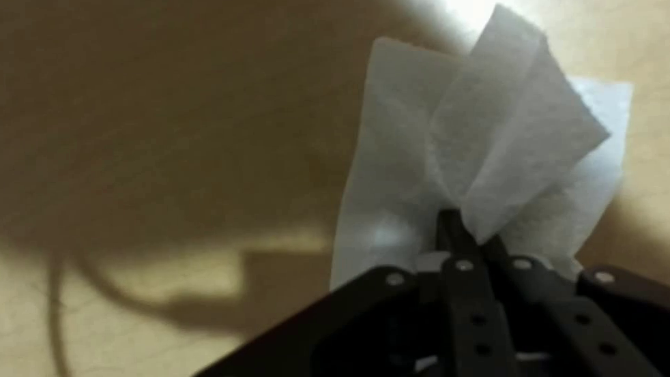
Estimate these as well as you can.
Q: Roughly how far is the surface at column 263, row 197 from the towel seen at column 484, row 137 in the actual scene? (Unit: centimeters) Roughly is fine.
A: 8 cm
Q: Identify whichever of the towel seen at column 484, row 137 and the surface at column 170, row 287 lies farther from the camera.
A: the surface at column 170, row 287
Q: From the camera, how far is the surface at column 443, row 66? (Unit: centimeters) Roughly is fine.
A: 16 cm
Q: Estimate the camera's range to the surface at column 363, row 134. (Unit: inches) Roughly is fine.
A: 7 in
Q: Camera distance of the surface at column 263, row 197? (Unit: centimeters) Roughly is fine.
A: 19 cm
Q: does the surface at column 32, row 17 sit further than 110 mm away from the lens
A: yes
